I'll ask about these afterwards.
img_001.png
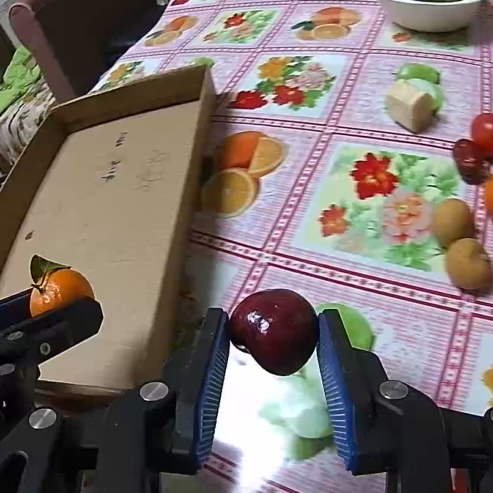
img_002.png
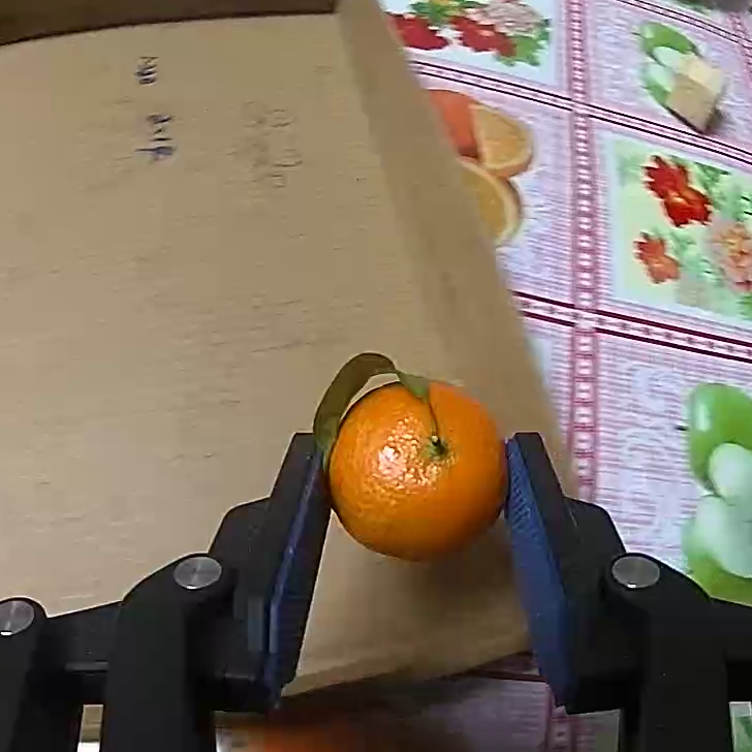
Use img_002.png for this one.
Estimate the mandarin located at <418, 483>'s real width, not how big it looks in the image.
3.7 cm
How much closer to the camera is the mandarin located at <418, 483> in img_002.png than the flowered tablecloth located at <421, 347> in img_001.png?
7.0 cm
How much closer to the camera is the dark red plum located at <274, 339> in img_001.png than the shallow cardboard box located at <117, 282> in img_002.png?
8.6 cm
